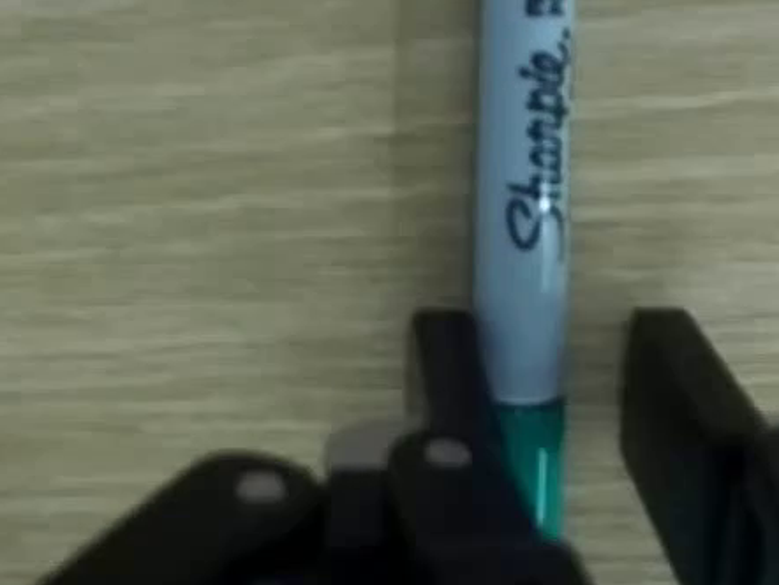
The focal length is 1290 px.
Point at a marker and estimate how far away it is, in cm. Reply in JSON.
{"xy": [529, 59], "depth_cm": 16.0}
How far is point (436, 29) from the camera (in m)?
0.166
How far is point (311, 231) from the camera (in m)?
0.173
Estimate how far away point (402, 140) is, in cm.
17.0
